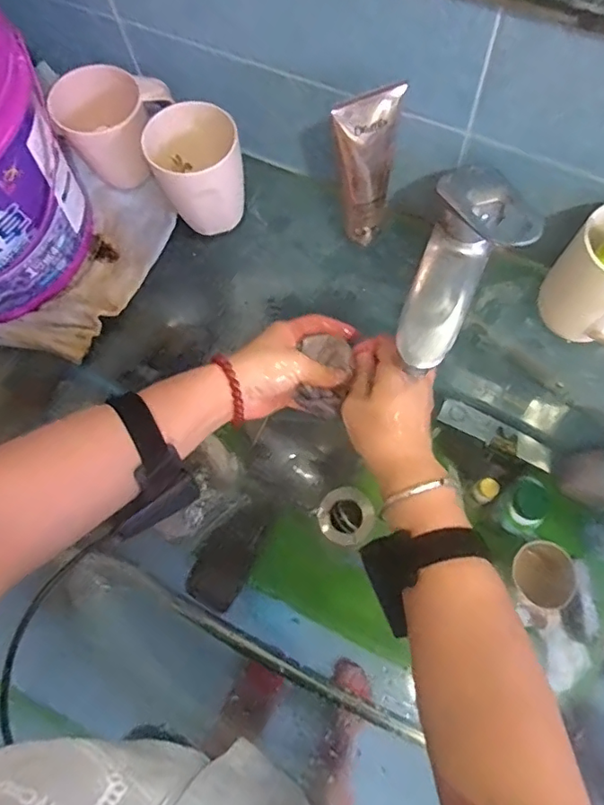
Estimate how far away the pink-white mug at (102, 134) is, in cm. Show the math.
Endpoints: (62, 76), (144, 183)
Physical span ≈ 12.6 cm
Span in pixels = √((144 − 62)² + (183 − 76)²) = 135 px
Focal length ≈ 550 px
Distance = focal length × physical span / span in pixels = 550 × 12.6 / 135 = 51.3 cm
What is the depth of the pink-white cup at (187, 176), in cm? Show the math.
Endpoints: (204, 101), (204, 236)
Physical span ≈ 12.2 cm
Span in pixels = 236 − 101 = 135 px
Distance = focal length × physical span / span in pixels = 550 × 12.2 / 135 = 49.7 cm
